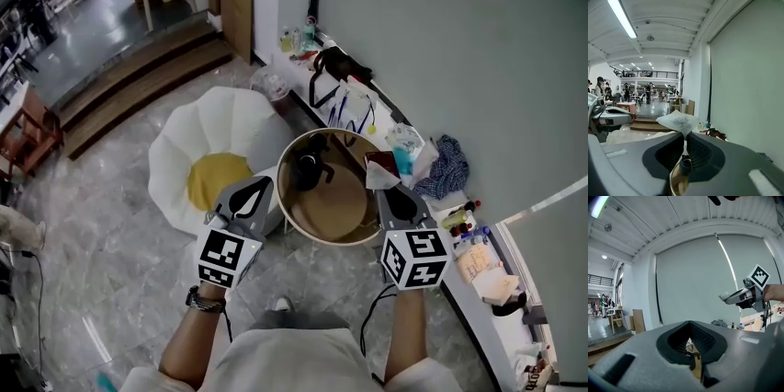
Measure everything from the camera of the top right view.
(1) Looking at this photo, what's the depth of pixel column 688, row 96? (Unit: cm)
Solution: 243.3cm
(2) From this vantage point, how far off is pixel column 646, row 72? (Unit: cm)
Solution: 465.6cm
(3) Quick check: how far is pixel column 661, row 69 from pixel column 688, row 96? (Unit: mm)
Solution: 3523mm
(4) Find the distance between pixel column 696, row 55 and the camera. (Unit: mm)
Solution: 1728mm
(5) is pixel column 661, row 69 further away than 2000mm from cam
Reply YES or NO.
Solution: YES
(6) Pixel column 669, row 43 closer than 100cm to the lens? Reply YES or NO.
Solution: NO
